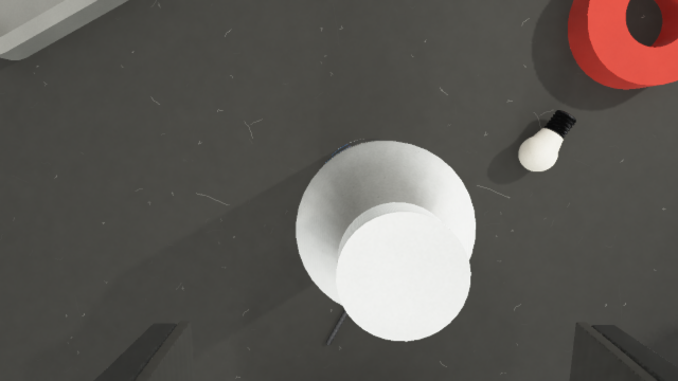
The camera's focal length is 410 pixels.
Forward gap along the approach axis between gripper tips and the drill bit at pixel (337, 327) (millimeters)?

149 millimeters or so.

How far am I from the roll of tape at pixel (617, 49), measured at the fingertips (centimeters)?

About 20.6 centimeters.

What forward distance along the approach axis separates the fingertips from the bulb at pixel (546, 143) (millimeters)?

About 136 millimeters along the axis.

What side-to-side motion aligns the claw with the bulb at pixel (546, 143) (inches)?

3.9 inches to the right.

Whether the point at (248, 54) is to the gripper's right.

no

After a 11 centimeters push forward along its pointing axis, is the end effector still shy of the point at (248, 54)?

yes

